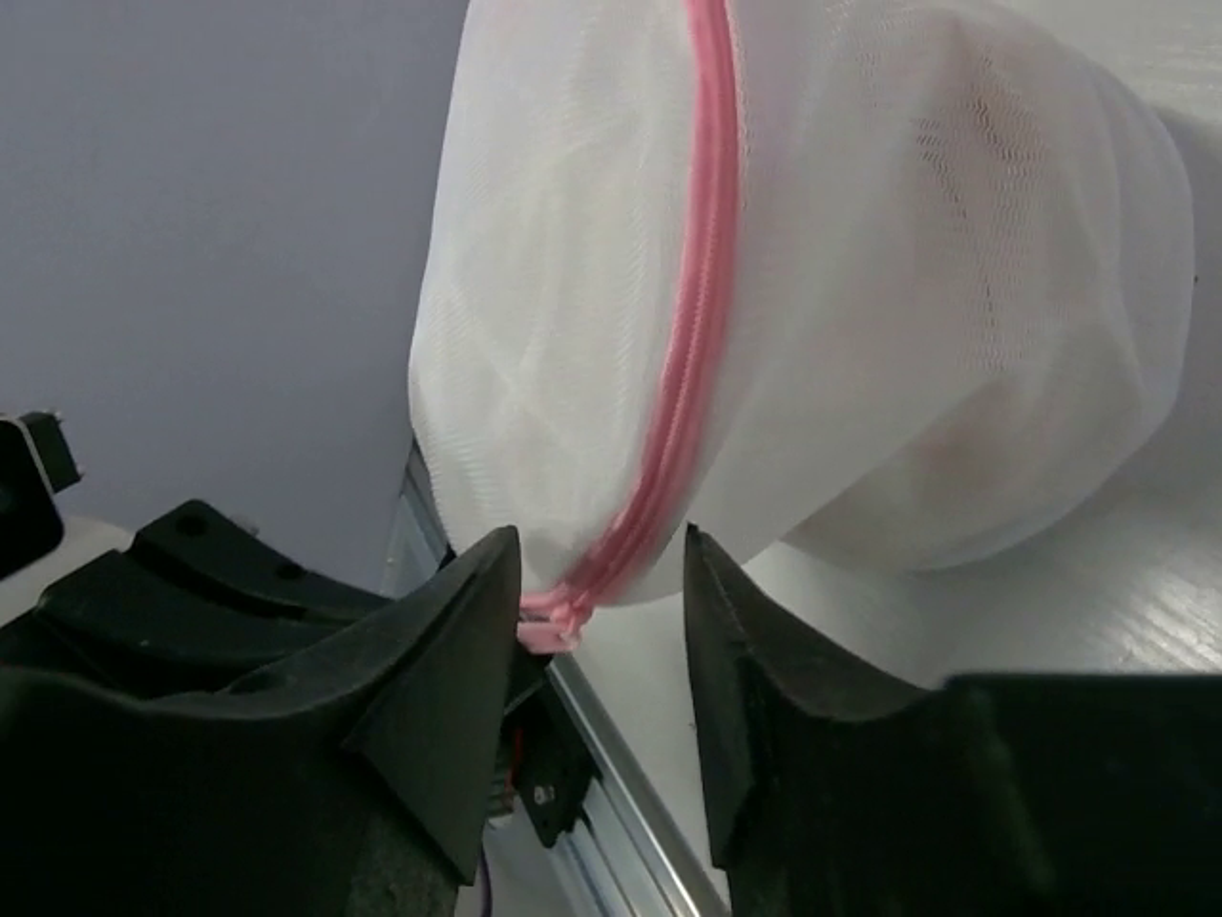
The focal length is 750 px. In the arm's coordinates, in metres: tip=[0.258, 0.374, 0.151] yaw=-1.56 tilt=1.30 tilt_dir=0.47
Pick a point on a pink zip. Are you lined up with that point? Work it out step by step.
Pink zip: pixel (558, 612)
Where the gripper would land, going straight down: (599, 547)
Error right in the picture: about -0.009 m
Error up in the picture: about -0.013 m
Picture right, in the arm's axes = (cos(yaw), sin(yaw)) = (cos(-1.56), sin(-1.56)) = (0.011, -1.000)
Picture up, in the arm's axes = (-sin(yaw), cos(yaw)) = (1.000, 0.011)
Move = error right * picture right + error up * picture up = -0.009 * (0.011, -1.000) + (-0.013) * (1.000, 0.011) = (-0.013, 0.009) m
Goal = tip + move = (0.258, 0.374) + (-0.013, 0.009) = (0.245, 0.383) m
Distance to move = sqrt((-0.013)^2 + 0.009^2) = 0.016 m
Lined up (within 0.02 m)? 0.016 < 0.02, so yes
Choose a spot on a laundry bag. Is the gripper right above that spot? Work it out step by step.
Laundry bag: pixel (825, 276)
Where the gripper would land, going straight down: (599, 547)
Error right in the picture: about 0.043 m
Error up in the picture: about 0.046 m
Picture right, in the arm's axes = (cos(yaw), sin(yaw)) = (cos(-1.56), sin(-1.56)) = (0.011, -1.000)
Picture up, in the arm's axes = (-sin(yaw), cos(yaw)) = (1.000, 0.011)
Move = error right * picture right + error up * picture up = 0.043 * (0.011, -1.000) + 0.046 * (1.000, 0.011) = (0.046, -0.042) m
Goal = tip + move = (0.258, 0.374) + (0.046, -0.042) = (0.304, 0.332) m
Distance to move = sqrt(0.046^2 + (-0.042)^2) = 0.062 m
Lined up (within 0.02 m)? 0.062 >= 0.02, so no
